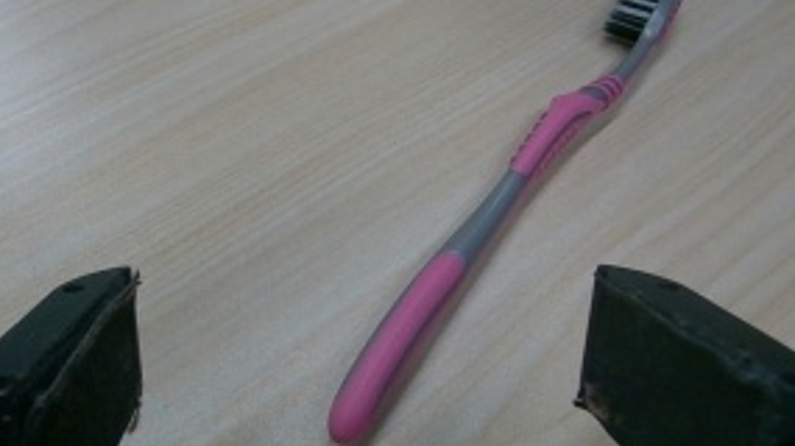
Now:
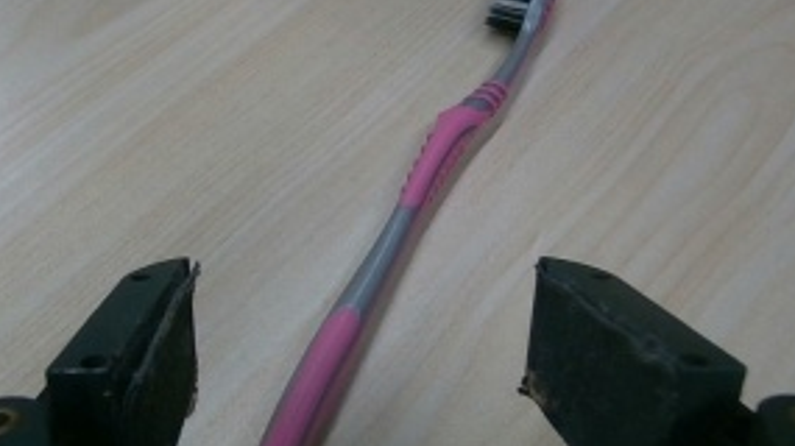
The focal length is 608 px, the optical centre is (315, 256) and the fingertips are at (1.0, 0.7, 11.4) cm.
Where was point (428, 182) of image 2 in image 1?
[540, 154]
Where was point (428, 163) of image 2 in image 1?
[542, 137]
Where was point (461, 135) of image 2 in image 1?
[576, 118]
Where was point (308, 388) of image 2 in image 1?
[406, 322]
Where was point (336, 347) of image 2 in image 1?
[438, 287]
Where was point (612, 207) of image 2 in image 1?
[720, 210]
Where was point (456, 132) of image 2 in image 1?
[571, 114]
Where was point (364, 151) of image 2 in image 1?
[474, 124]
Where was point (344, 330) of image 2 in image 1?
[448, 273]
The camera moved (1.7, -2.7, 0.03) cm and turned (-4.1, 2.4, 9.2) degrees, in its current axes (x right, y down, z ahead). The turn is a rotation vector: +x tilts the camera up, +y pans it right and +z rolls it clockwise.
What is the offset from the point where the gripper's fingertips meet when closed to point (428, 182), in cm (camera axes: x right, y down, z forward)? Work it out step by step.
Match in image 1: (540, 154)
Lens distortion: small
With the camera's turn undone = (540, 154) rotated by (4.1, -2.4, -9.2) degrees = (492, 78)
Disparity in y = 78 − 182 = -104 px
Pixels from centre = 78 − 256 = -178 px
Depth = (focal length × move down − pixels from centre × move ahead) ÷ disparity = (608 × (-2.7) − (-178) × 0.03) ÷ (-104) = (-1641.6 − (-5.34)) ÷ (-104) = -1636.26 ÷ (-104) = 15.7 cm
Right of the camera = (x − centre x) × depth ÷ focal length = (428 − 315) × 15.7 ÷ 608 = 2.9 cm
Down from the camera = (y − centre y) × depth ÷ focal length = (182 − 256) × 15.7 ÷ 608 = -1.9 cm
From the fingertips = (right, down, depth) − fingertips = (2.9, -1.9, 15.7) − (1.0, 0.7, 11.4) = (1.9, -2.6, 4.3) cm
Would the fingertips close on that exact spot? no
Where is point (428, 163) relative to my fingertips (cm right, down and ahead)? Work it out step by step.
Match in image 1: (542, 137)
Lens distortion: small
With the camera's turn undone = (542, 137) rotated by (4.1, -2.4, -9.2) degrees = (492, 60)
Disparity in y = 60 − 163 = -103 px
Pixels from centre = 60 − 256 = -196 px
Depth = (focal length × move down − pixels from centre × move ahead) ÷ disparity = (608 × (-2.7) − (-196) × 0.03) ÷ (-103) = (-1641.6 − (-5.88)) ÷ (-103) = -1635.72 ÷ (-103) = 15.9 cm
Right of the camera = (x − centre x) × depth ÷ focal length = (428 − 315) × 15.9 ÷ 608 = 3.0 cm
Down from the camera = (y − centre y) × depth ÷ focal length = (163 − 256) × 15.9 ÷ 608 = -2.4 cm
From the fingertips = (right, down, depth) − fingertips = (3.0, -2.4, 15.9) − (1.0, 0.7, 11.4) = (2.0, -3.1, 4.5) cm
Would the fingertips close on that exact spot? no
